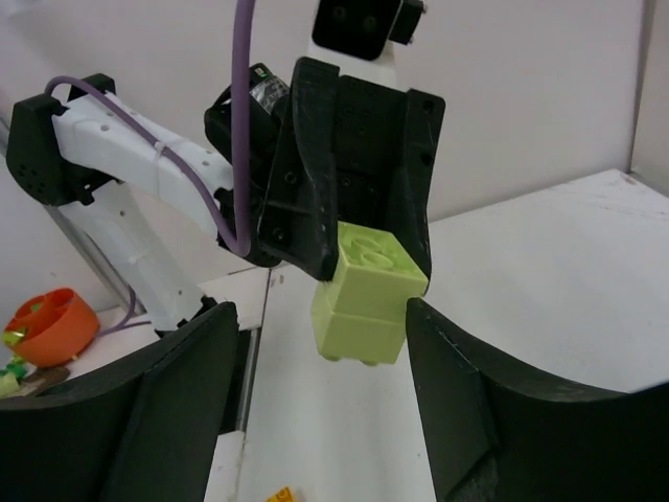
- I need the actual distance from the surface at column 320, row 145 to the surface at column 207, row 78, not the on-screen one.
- about 53.1 cm
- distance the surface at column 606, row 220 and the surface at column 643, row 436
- about 74.2 cm
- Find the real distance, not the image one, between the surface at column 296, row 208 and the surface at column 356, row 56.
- about 9.8 cm
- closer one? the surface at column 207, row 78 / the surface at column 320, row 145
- the surface at column 320, row 145
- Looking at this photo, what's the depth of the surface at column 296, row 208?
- about 20.8 cm
